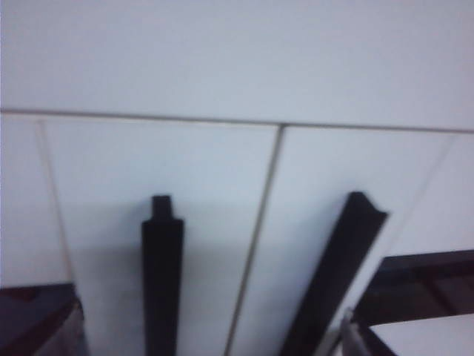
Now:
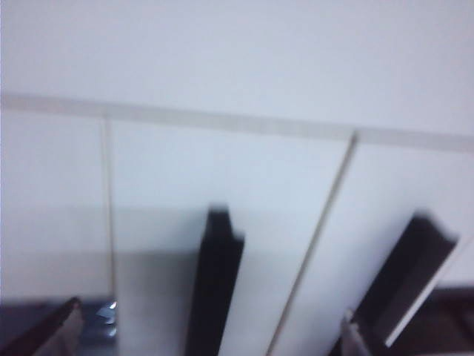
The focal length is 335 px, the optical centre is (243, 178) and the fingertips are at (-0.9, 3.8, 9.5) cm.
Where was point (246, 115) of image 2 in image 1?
[175, 115]
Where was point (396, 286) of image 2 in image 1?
[341, 258]
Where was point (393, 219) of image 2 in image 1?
[332, 196]
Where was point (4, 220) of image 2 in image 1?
out of view
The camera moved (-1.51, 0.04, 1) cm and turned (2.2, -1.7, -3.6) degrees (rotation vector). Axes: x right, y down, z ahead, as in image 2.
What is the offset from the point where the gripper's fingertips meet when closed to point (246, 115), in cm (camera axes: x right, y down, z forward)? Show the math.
Same point in image 1: (175, 115)
Lens distortion: small
With the camera's turn undone = (175, 115) rotated by (-2.2, 1.7, 3.6) degrees = (189, 125)
Parallax in x = 189 - 246 = -57 px
Pixels from centre = 189 - 243 = -54 px
Depth = (focal length × move right - pixels from centre × move ahead) / parallax = (335 × (-1.51) - (-54) × 1) / (-57) = (-505.85 - (-54)) / (-57) = -451.85 / (-57) = 7.9 cm
Right of the camera = (x - centre x) × depth / focal length = (246 - 243) × 7.9 / 335 = 0.1 cm
Down from the camera = (y - centre y) × depth / focal length = (115 - 178) × 7.9 / 335 = -1.5 cm
Offset = (right, down, depth) - fingertips = (0.1, -1.5, 7.9) - (-0.9, 3.8, 9.5) = (1.0, -5.3, -1.6) cm
Is that point where the fingertips would close? no
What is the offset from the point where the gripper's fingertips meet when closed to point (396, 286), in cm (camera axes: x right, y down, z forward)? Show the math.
Same point in image 1: (341, 258)
Lens distortion: small
With the camera's turn undone = (341, 258) rotated by (-2.2, 1.7, 3.6) degrees = (347, 279)
Parallax in x = 347 - 396 = -49 px
Pixels from centre = 347 - 243 = 104 px
Depth = (focal length × move right - pixels from centre × move ahead) / parallax = (335 × (-1.51) - 104 × 1) / (-49) = (-505.85 - 104) / (-49) = -609.85 / (-49) = 12.4 cm
Right of the camera = (x - centre x) × depth / focal length = (396 - 243) × 12.4 / 335 = 5.7 cm
Down from the camera = (y - centre y) × depth / focal length = (286 - 178) × 12.4 / 335 = 4.0 cm
Offset = (right, down, depth) - fingertips = (5.7, 4.0, 12.4) - (-0.9, 3.8, 9.5) = (6.6, 0.2, 2.9) cm
Is that point where the fingertips would close? no
